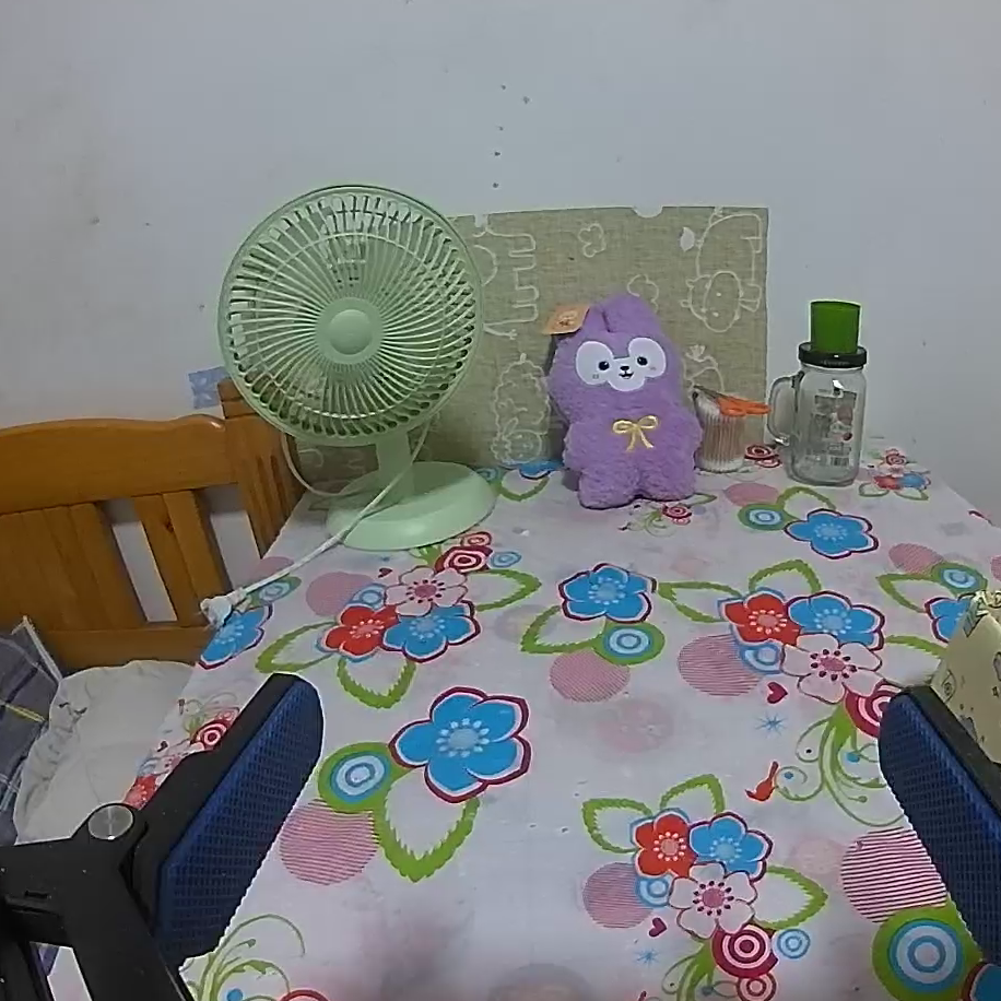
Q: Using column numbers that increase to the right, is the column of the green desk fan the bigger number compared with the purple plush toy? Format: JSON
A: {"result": "no"}
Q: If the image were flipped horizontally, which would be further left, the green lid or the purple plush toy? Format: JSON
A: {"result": "the green lid"}
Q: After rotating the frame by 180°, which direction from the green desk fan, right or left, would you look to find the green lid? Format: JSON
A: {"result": "left"}
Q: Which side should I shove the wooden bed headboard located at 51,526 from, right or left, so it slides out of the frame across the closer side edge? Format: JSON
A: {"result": "right"}
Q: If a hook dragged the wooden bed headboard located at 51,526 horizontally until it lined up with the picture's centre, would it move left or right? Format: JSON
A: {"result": "right"}
